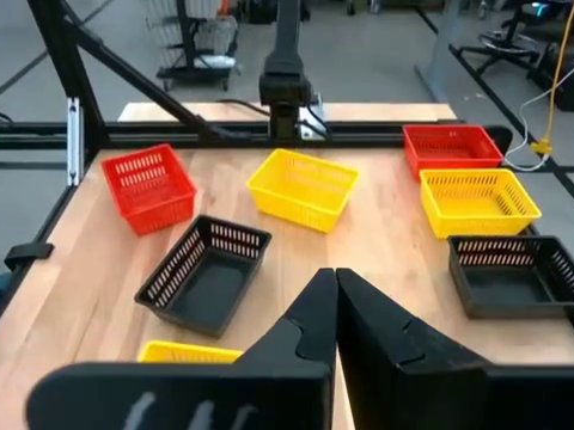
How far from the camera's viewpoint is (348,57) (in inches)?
125.63

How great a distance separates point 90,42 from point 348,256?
1.707 ft

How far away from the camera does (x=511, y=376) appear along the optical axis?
0.111 ft

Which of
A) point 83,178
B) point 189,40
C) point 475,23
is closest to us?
point 83,178

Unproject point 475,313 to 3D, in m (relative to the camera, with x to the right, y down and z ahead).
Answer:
(0.226, 0.118, 0.455)

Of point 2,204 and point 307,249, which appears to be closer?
point 307,249

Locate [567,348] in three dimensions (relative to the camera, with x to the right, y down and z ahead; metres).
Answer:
(0.334, 0.159, 0.447)

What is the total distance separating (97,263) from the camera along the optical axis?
543mm

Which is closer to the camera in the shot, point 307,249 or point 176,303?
point 176,303

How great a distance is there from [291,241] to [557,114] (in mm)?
2771

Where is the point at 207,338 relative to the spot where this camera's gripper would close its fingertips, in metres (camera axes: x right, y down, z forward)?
(-0.107, 0.127, 0.349)

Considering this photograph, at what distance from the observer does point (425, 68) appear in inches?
119.75

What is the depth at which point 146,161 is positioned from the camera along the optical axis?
2.136 feet

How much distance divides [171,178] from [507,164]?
6.618 ft

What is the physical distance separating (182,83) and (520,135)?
7.352ft

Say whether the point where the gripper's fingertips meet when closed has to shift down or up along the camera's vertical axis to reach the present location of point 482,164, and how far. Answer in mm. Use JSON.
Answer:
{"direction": "up", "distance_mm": 102}

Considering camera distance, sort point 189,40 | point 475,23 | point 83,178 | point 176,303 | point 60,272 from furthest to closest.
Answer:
point 475,23 > point 189,40 > point 83,178 > point 60,272 > point 176,303

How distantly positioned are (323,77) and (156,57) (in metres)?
1.311

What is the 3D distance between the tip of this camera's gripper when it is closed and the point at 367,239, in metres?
0.479

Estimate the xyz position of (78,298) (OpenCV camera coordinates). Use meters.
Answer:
(-0.268, 0.107, 0.500)

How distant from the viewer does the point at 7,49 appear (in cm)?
330.1

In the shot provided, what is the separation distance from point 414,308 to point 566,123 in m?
2.661

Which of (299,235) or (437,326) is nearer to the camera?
(437,326)

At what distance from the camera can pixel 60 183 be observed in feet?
6.460

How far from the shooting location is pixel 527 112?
2.532 metres

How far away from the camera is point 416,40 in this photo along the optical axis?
3.508 meters

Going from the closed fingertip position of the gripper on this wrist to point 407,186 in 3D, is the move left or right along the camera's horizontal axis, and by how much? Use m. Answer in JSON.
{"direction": "right", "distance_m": 0.195}
